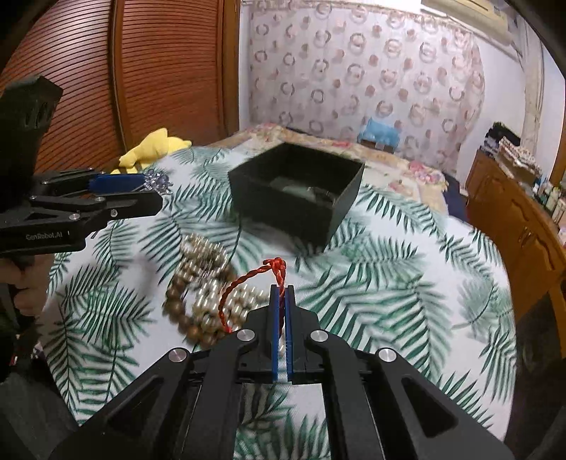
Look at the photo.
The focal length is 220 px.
**For the open black box at pixel (294, 212) and the slatted wooden door at pixel (159, 71), whose distance to the camera is larger? Tell me briefly.**
Looks like the slatted wooden door.

**What's the depth of pixel (127, 314) in this frame? A rough figure will do. Tell me briefly.**
164mm from the camera.

**Estimate how far from the lens pixel (128, 249) is. A rough figure will do. Tell me briefly.**
About 223mm from the camera.

**How much distance separates the camera from pixel (159, 168)? A rough figure will do. Tell me briefly.**
Approximately 385mm.

**What's the length of the vector from the slatted wooden door at pixel (159, 71) to the open black box at pixel (294, 212)? A rough figure will do. Tell me briefly.**
Approximately 1098mm.

**Please tell me the depth of pixel (450, 291) as seen from the camera. A rough figure will do. Answer in a sentence.**
Pixel (450, 291) sits about 185mm away.

